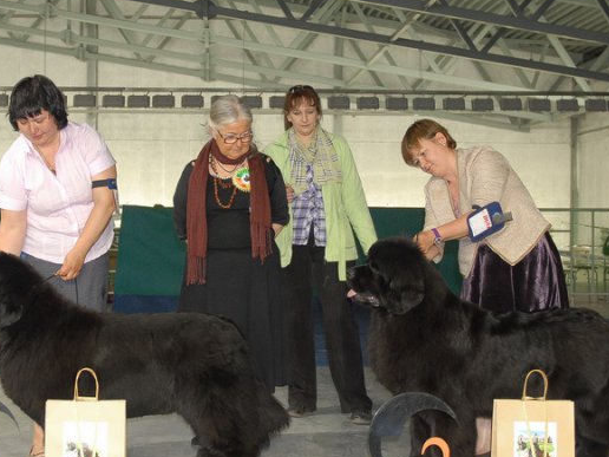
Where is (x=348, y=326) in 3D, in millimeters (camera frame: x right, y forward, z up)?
(243, 4750, -542)

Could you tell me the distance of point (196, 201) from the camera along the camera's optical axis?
3.88m

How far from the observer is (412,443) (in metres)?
3.48

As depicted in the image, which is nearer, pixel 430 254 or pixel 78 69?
pixel 430 254

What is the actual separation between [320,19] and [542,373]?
14.6 meters

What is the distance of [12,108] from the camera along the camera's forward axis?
132 inches

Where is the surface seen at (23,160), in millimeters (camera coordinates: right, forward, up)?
(-1181, 3527, 288)

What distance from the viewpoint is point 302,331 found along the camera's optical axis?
15.7 ft

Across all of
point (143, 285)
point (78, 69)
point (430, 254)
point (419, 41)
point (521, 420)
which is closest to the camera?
point (521, 420)

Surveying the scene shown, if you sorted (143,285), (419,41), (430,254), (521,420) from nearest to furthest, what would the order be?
(521,420) < (430,254) < (143,285) < (419,41)

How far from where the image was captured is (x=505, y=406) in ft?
10.3

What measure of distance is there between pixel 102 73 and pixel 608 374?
19.7m

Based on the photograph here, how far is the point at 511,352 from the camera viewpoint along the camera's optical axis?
133 inches

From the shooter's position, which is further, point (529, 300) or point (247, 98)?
point (247, 98)

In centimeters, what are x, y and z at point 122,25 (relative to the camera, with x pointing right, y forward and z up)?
(-396, 1842, 441)

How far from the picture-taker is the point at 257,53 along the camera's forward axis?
2137cm

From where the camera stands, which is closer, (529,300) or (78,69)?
(529,300)

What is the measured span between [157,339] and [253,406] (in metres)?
0.48

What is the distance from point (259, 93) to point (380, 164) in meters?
4.11

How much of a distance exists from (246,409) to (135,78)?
63.0 ft

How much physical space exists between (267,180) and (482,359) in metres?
1.31

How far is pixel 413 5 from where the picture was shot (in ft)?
45.6

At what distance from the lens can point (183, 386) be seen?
326 centimetres
